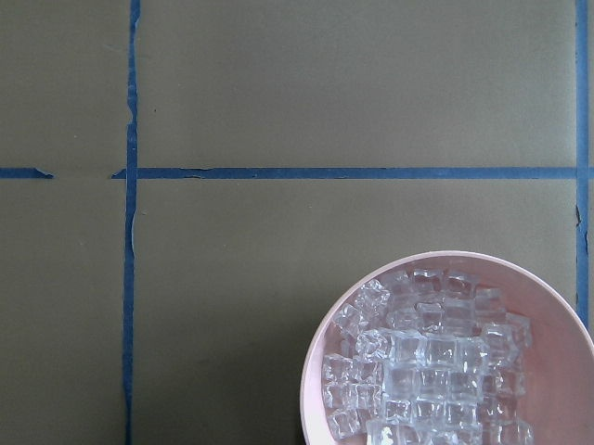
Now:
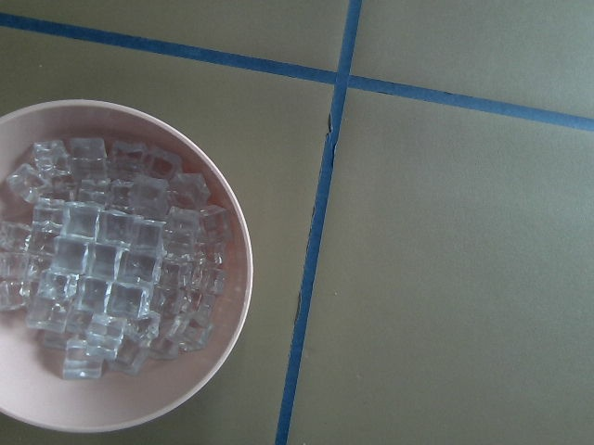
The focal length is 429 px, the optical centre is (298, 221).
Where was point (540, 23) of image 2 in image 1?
out of view
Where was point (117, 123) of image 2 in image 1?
[440, 261]
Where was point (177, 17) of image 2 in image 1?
[424, 144]
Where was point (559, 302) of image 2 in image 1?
out of view
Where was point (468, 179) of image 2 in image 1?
out of view
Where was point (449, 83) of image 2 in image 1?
out of view
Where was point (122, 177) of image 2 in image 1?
[429, 302]
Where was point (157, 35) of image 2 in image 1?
[408, 163]
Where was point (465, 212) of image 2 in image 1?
out of view
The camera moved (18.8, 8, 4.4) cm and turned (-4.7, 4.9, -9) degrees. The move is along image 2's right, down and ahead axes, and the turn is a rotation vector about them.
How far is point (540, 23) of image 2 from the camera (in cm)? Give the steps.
In image 1: out of view, so can't triangulate
Estimated depth ≈ 35.6 cm
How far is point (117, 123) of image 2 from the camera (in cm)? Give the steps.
In image 1: (440, 261)
Lens distortion: small
Corrected for the turn = (440, 261) rotated by (4.7, -4.9, 9) degrees = (395, 244)
Parallax in x = 395 - 117 = 278 px
Pixels from centre = 395 - 298 = 97 px
Depth = (focal length · move right - pixels from centre · move ahead) / parallax = (429 · 18.8 - 97 · 4.4) / 278 = (8065.2 - 426.8) / 278 = 7638.4 / 278 = 27.5 cm
